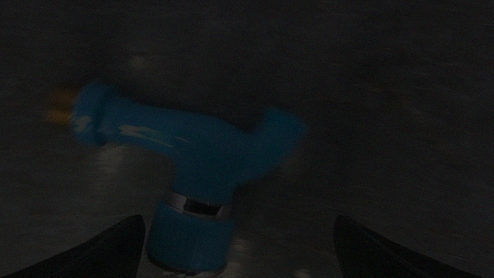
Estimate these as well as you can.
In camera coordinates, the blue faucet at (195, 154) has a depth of 14.0cm.
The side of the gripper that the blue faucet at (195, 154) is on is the left.
